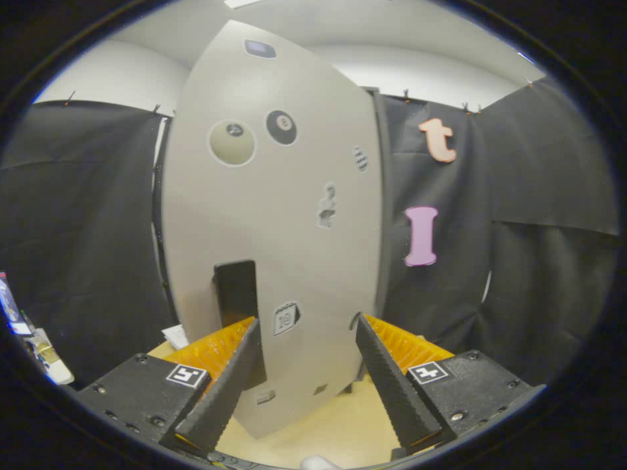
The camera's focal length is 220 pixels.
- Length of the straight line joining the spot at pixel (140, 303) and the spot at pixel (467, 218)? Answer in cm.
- About 181 cm.
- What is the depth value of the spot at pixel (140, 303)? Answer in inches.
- About 33 in.
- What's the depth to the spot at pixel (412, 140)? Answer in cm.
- About 92 cm.
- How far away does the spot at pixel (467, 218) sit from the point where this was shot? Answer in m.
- About 0.90 m.
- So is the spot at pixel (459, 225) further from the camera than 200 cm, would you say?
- No.
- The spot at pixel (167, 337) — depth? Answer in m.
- About 0.61 m.
